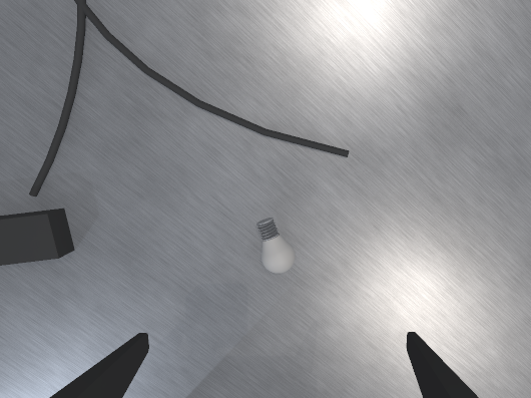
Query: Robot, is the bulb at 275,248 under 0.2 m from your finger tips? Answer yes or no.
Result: yes
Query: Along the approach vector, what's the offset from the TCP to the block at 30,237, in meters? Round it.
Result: roughly 0.12 m
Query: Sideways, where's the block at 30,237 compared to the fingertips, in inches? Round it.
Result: 6 in left
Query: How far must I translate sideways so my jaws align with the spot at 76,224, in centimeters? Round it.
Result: 15 cm left
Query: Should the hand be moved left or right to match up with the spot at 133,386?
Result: left
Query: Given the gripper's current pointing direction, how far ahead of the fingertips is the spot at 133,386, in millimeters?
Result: roughly 137 mm
